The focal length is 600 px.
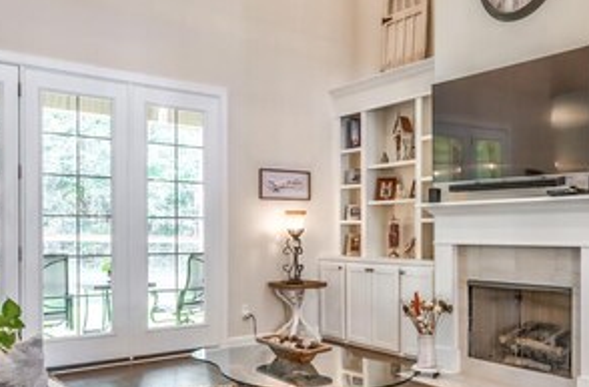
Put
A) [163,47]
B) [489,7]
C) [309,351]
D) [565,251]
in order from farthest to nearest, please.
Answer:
[163,47], [489,7], [565,251], [309,351]

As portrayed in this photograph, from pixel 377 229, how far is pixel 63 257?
9.21ft

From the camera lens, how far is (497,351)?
13.5 feet

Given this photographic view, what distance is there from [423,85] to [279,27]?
1.62 m

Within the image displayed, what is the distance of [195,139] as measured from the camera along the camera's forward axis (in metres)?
5.52

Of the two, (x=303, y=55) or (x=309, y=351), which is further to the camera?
(x=303, y=55)

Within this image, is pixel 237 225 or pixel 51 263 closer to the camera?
pixel 51 263

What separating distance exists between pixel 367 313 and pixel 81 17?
3390mm

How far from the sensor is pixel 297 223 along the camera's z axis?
5.94m

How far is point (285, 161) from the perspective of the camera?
5.95 meters

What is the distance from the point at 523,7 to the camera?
13.4 ft

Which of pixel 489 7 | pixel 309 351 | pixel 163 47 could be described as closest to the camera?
pixel 309 351

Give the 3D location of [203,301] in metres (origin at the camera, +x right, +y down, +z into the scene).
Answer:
(-0.80, 0.99, 5.44)

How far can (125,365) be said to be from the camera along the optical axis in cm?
490

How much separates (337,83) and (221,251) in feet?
7.16

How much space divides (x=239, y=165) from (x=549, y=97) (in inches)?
115

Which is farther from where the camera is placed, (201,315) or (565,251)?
(201,315)

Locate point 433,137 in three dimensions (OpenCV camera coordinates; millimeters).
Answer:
(1104, -432, 4623)

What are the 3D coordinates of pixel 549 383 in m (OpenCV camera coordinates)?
(1.69, 1.26, 3.67)

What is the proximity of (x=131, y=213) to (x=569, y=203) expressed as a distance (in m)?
3.43

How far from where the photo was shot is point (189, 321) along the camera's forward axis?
5.36 m

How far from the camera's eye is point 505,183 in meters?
3.99

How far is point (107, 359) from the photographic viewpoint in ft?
16.2
